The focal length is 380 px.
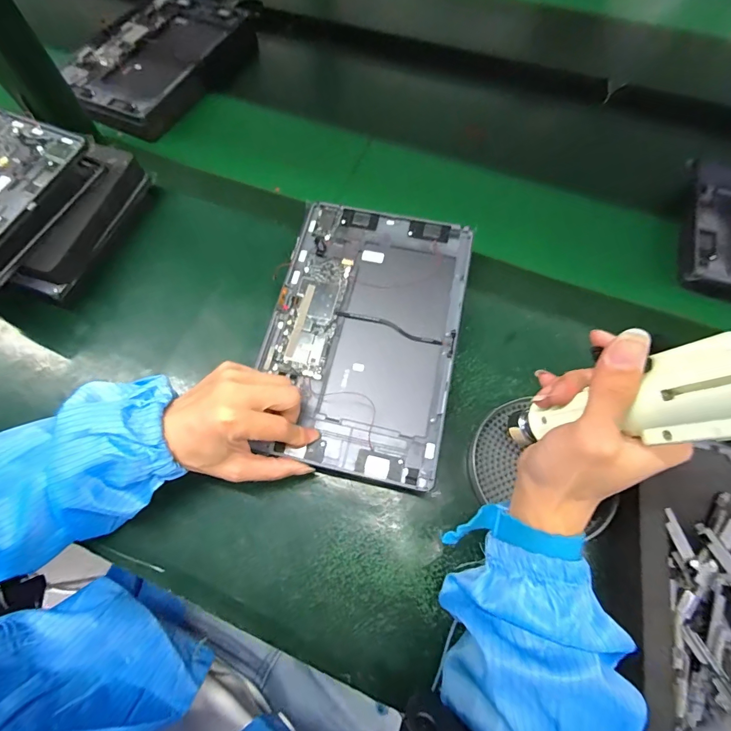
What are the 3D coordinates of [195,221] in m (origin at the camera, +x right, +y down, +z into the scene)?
(-0.187, -0.159, 0.416)

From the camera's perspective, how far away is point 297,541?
1.027ft

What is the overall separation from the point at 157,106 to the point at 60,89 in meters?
0.194

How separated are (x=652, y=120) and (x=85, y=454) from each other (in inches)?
27.30

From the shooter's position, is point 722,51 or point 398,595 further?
point 722,51

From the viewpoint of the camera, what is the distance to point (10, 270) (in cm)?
34.2

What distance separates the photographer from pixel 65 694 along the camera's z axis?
254 mm

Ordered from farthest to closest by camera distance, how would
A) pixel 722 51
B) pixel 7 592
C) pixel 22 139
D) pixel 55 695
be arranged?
pixel 722 51
pixel 22 139
pixel 7 592
pixel 55 695

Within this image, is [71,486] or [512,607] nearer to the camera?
[512,607]

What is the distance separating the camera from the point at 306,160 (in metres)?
0.485

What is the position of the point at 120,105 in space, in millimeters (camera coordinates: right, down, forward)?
(-304, -322, 464)

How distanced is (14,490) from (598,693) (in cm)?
38.4

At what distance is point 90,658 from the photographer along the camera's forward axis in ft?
0.912

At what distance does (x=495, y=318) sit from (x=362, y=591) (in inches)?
10.63

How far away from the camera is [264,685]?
0.400 metres

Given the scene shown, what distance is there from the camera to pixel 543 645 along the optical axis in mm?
217

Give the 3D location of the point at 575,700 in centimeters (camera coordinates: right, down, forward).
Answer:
(10.8, 17.3, 20.3)

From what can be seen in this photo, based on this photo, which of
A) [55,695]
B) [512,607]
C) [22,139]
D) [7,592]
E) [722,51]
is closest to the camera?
[512,607]

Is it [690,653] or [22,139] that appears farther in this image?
[22,139]

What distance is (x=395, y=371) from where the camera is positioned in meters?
0.336

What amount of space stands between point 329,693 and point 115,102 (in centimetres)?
74.8

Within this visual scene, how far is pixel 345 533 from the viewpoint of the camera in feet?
1.027

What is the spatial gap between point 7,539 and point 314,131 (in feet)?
1.692
